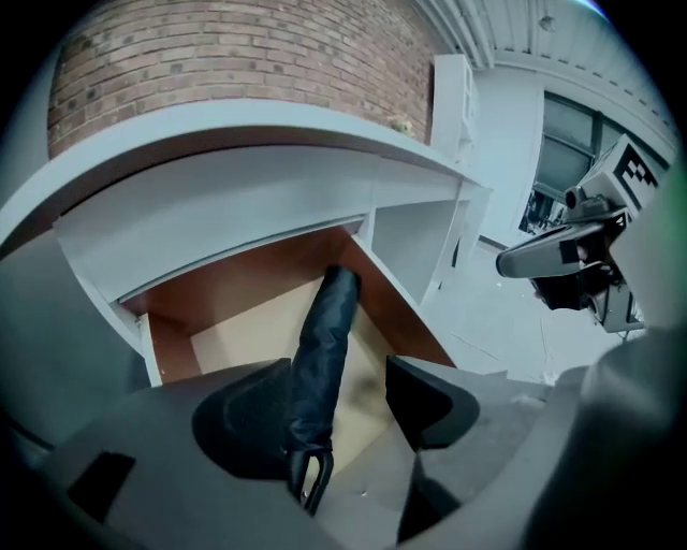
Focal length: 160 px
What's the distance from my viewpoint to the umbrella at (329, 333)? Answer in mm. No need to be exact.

188 mm

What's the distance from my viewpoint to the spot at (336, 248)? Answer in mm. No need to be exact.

243 mm

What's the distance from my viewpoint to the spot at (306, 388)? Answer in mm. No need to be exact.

152 mm

